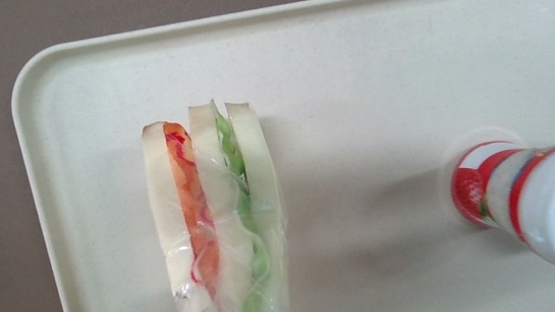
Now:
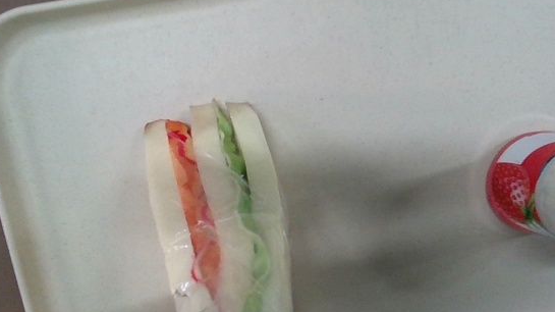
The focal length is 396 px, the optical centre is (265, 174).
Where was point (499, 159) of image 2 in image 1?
[461, 165]
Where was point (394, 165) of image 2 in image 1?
[373, 171]
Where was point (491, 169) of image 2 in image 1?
[454, 174]
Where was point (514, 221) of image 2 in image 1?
[474, 217]
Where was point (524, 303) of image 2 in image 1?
[487, 287]
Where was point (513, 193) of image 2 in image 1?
[471, 193]
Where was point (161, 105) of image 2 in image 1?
hidden
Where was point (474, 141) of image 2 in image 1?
[440, 150]
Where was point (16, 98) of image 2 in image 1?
[52, 119]
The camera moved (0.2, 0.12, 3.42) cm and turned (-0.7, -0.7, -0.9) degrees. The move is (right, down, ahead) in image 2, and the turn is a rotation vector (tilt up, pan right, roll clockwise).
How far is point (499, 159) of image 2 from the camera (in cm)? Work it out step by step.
In image 1: (461, 165)
Lens distortion: small
With the camera's turn undone = (461, 165) rotated by (0.7, 0.7, 0.9) degrees = (467, 163)
Disparity in x = 467 - 499 = -32 px
Pixels from centre = 467 - 265 = 202 px
Depth = (focal length * move right - pixels from centre * move ahead) / disparity = (396 * 0.2 - 202 * 3.42) / (-32) = (79.2 - 690.84) / (-32) = -611.64 / (-32) = 19.1 cm
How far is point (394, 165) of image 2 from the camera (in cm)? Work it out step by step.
In image 1: (373, 171)
Lens distortion: small
With the camera's turn undone = (373, 171) rotated by (0.7, 0.7, 0.9) degrees = (378, 168)
Disparity in x = 378 - 394 = -16 px
Pixels from centre = 378 - 265 = 113 px
Depth = (focal length * move right - pixels from centre * move ahead) / disparity = (396 * 0.2 - 113 * 3.42) / (-16) = (79.2 - 386.46) / (-16) = -307.26 / (-16) = 19.2 cm
